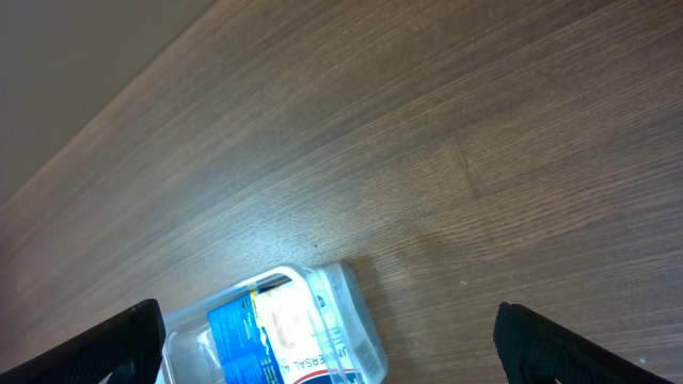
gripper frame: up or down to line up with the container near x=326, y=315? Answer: It's down.
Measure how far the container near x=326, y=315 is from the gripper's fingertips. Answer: 0.207m from the fingertips.
